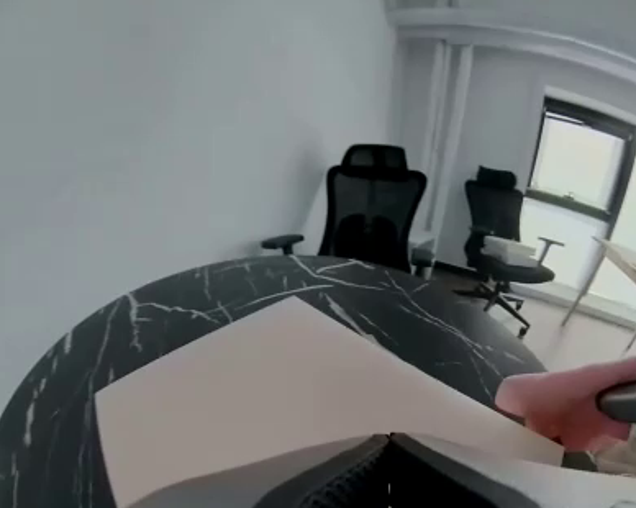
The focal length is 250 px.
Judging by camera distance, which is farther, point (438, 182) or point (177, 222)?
point (438, 182)

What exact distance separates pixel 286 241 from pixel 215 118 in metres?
0.522

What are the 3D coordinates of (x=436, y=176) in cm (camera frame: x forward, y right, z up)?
(192.8, 95.3, 69.5)

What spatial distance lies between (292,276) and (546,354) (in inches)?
67.28

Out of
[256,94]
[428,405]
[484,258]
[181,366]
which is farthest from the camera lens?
[484,258]

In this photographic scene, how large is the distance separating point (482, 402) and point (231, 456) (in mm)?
249

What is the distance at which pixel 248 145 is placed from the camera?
3.272 ft

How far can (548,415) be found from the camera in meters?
0.117

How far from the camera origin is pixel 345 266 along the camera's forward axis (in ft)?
1.840

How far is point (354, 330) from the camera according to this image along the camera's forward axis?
34.1 cm

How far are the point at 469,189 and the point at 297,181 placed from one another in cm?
131.5

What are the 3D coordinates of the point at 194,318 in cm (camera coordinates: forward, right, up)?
(39.6, -20.5, -9.6)

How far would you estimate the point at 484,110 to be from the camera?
1.655m

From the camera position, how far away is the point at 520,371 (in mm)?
223

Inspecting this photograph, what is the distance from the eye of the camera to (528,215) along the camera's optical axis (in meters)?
1.830

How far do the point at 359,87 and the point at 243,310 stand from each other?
5.353 feet

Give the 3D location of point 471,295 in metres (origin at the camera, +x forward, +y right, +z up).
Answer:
(1.697, 1.209, -0.300)

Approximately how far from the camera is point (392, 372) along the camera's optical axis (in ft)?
0.614

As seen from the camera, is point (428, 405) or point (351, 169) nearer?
point (428, 405)

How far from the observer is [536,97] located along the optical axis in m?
1.416

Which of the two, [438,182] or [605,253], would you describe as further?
[438,182]

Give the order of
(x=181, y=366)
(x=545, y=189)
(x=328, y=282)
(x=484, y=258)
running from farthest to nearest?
1. (x=545, y=189)
2. (x=484, y=258)
3. (x=328, y=282)
4. (x=181, y=366)

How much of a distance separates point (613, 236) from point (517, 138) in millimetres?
1398
